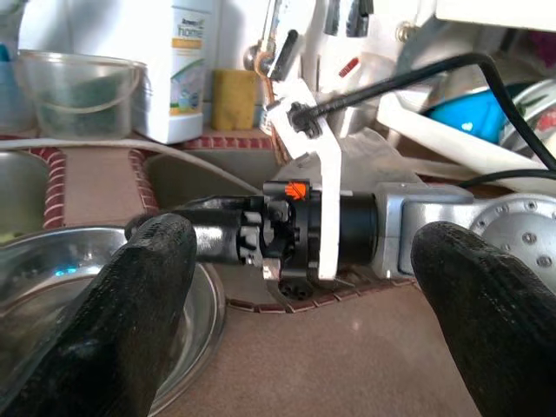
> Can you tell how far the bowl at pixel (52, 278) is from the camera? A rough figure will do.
Maybe 8 in.
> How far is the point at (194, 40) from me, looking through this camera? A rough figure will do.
About 17 in from the camera.
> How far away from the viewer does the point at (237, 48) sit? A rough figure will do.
Around 21 in.
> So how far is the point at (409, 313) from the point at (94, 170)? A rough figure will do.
Roughly 13 in in a straight line.
